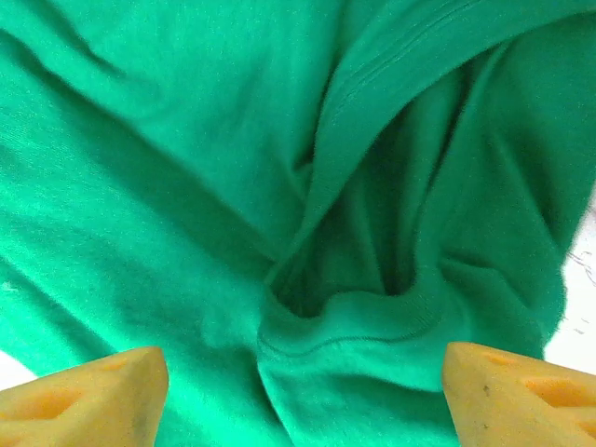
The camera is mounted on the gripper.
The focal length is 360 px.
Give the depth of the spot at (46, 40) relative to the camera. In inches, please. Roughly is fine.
5 in.

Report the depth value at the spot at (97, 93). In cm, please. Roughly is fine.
About 14 cm from the camera.

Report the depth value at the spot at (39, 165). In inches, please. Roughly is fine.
The camera is 5 in from the spot at (39, 165).

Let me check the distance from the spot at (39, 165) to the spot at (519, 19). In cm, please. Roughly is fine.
Roughly 17 cm.

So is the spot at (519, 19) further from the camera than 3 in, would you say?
Yes.

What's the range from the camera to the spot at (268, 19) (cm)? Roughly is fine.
That's 12 cm.

